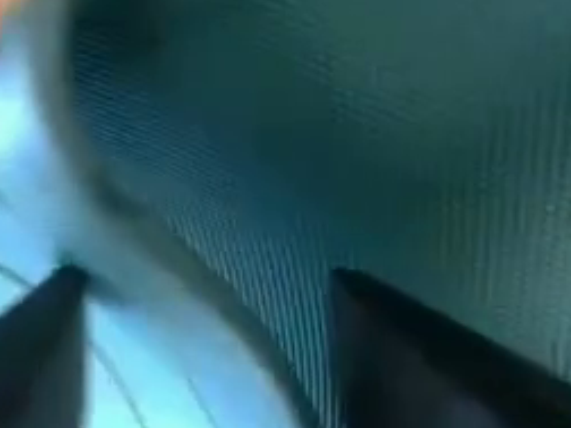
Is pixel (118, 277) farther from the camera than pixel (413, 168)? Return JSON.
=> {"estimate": false}
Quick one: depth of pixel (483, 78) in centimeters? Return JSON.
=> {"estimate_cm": 10.9}
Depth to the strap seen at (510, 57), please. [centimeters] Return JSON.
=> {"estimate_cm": 10.7}
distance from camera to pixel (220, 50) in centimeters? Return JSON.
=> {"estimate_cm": 11.2}
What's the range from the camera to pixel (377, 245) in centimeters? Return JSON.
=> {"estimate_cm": 12.1}
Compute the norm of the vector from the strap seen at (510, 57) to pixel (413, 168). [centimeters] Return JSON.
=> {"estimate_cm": 2.1}
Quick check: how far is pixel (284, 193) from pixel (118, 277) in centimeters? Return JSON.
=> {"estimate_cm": 3.5}
